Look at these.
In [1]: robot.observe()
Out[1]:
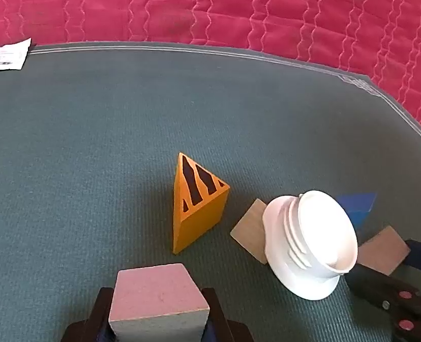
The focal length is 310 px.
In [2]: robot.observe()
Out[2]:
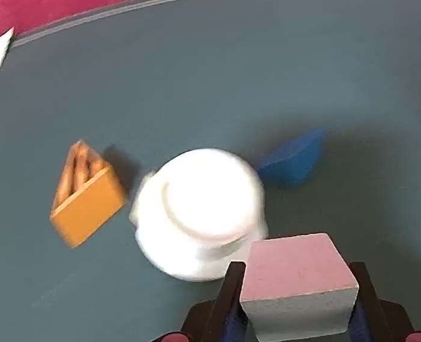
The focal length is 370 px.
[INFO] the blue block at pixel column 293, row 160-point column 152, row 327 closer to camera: point column 152, row 327
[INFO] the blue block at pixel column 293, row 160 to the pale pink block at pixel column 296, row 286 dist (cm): 10.9
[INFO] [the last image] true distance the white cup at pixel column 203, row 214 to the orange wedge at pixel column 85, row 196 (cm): 7.0
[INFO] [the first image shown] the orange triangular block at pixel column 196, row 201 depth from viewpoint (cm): 16.1
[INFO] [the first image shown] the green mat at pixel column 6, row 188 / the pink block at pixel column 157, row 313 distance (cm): 15.6
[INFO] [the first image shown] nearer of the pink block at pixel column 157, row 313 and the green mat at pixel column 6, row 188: pink block
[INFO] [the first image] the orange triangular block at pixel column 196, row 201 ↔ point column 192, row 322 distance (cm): 7.7
